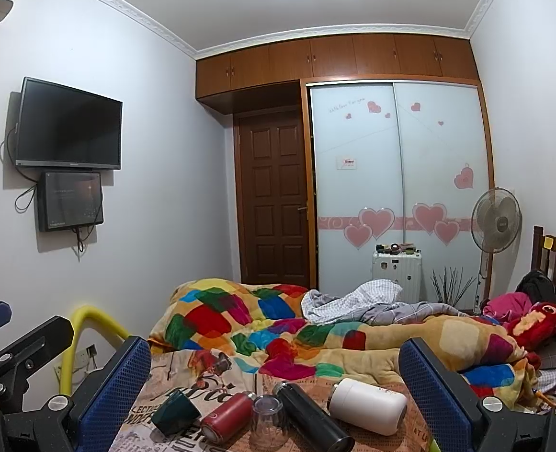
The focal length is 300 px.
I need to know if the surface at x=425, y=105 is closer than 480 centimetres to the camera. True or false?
true
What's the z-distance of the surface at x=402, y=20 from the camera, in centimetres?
roughly 189.8 centimetres
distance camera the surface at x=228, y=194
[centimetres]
roughly 322.5 centimetres
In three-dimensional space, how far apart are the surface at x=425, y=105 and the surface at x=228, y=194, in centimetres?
roughly 218.4 centimetres
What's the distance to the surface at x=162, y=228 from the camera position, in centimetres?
roughly 208.6 centimetres
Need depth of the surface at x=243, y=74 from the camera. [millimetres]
roughly 2421 millimetres
